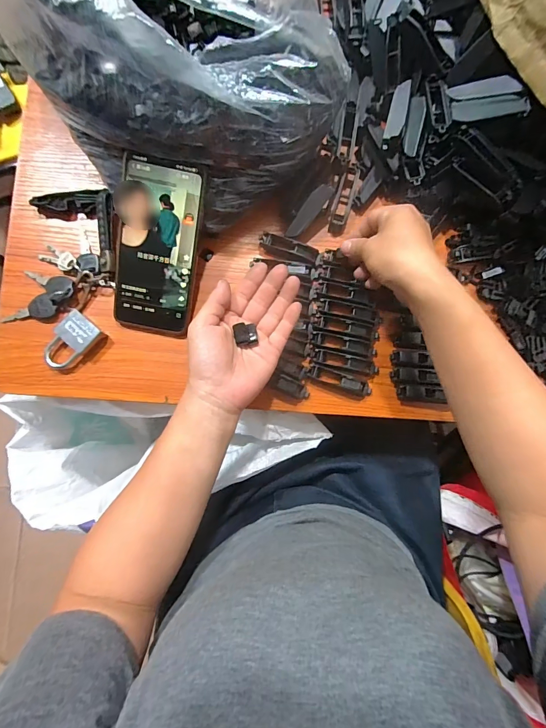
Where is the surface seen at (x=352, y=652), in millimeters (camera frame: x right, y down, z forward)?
(44, 161, 198)

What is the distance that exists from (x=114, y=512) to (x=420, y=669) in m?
0.247

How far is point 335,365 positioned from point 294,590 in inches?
8.84

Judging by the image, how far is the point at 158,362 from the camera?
38.8 centimetres

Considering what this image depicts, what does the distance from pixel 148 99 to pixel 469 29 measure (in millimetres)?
320

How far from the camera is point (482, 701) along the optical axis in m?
0.180

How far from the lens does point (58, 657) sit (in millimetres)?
223

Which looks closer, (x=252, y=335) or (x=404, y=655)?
(x=404, y=655)

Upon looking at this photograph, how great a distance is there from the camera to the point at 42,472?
43.3 centimetres

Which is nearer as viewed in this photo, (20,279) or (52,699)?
(52,699)

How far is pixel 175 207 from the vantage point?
1.131 feet

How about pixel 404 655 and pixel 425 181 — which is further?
pixel 425 181

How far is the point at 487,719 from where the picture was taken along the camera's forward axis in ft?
0.563

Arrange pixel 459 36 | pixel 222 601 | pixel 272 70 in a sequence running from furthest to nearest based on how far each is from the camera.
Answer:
pixel 459 36 > pixel 272 70 > pixel 222 601

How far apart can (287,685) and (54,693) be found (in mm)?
133

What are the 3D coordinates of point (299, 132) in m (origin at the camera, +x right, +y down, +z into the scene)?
(0.025, -0.216, 0.331)

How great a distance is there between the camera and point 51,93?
317mm

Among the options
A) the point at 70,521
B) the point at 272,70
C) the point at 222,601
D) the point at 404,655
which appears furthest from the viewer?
the point at 70,521

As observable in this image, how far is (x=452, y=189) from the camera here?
39.1cm

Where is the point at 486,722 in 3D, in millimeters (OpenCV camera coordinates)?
(103, 172, 170)

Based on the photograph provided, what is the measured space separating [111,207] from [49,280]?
0.338 feet

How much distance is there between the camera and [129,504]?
0.299m

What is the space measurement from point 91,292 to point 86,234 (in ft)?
0.221
